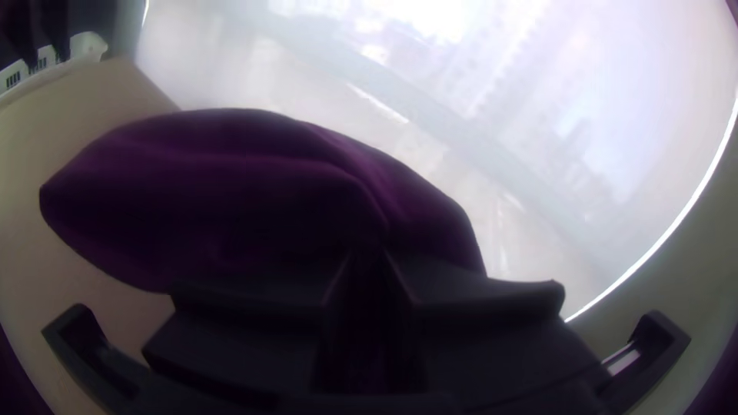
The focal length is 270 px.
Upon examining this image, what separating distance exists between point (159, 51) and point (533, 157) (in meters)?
1.197

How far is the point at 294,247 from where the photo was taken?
0.273 feet

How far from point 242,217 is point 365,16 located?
49.3cm

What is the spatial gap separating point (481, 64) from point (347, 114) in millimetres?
303

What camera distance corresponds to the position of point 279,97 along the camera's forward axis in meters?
0.619

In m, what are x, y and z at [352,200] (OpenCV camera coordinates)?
(-0.006, 0.008, 0.083)

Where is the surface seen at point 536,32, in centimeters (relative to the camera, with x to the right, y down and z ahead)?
(29.0, -25.1, 34.2)

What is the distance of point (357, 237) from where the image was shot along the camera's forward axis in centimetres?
8.2

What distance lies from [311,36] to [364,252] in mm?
555

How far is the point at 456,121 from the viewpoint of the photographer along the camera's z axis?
485mm

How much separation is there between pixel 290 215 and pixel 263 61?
63.4cm

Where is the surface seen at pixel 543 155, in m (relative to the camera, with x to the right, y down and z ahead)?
(0.336, -0.040, 0.432)

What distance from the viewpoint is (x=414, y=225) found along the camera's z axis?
0.089 meters

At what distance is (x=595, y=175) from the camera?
1.289ft

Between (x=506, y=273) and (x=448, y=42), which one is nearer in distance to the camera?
(x=448, y=42)

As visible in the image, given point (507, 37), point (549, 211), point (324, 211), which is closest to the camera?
point (324, 211)

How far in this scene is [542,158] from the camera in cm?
43.5

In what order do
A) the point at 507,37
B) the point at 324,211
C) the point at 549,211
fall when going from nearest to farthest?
the point at 324,211, the point at 507,37, the point at 549,211

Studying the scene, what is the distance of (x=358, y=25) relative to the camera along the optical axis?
464 mm

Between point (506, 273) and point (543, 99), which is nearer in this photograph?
point (543, 99)

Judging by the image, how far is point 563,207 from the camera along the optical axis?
0.451 meters

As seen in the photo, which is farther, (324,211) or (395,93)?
(395,93)

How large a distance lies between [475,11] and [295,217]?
468 millimetres
